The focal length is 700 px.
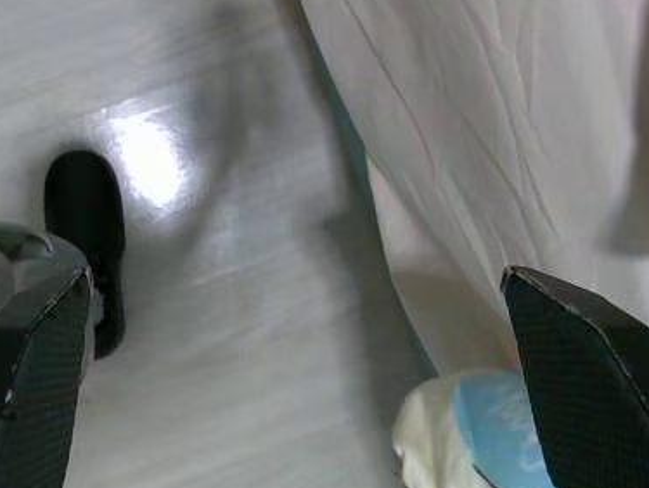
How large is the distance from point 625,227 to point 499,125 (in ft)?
0.225

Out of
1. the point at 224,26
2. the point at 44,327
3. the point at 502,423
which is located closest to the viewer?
the point at 44,327

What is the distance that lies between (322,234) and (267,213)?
0.202 feet

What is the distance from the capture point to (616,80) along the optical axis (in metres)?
0.274

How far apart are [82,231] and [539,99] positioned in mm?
461

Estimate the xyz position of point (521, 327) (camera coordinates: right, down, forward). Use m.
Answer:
(0.031, 0.013, 0.117)

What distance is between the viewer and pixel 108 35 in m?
0.639

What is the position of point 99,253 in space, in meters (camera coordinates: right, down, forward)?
(-0.211, 0.009, 0.640)

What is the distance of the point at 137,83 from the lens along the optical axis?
0.653m

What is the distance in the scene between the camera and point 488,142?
33.7 cm

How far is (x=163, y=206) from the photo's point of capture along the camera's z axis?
0.681 metres

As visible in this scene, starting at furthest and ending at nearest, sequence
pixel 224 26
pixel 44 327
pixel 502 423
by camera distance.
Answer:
1. pixel 224 26
2. pixel 502 423
3. pixel 44 327

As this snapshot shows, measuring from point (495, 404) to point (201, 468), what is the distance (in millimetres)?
492

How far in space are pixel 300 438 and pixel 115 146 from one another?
36.8 cm

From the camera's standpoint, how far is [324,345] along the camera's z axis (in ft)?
2.462

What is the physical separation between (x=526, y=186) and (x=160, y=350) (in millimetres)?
485

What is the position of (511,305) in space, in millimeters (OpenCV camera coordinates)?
(31, 10, 121)

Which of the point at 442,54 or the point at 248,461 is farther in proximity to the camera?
the point at 248,461

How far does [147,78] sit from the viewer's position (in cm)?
65.4

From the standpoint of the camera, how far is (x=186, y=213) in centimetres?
68.6

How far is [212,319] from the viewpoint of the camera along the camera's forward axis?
0.716 m

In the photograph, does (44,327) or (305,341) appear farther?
(305,341)

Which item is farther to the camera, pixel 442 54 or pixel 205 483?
pixel 205 483
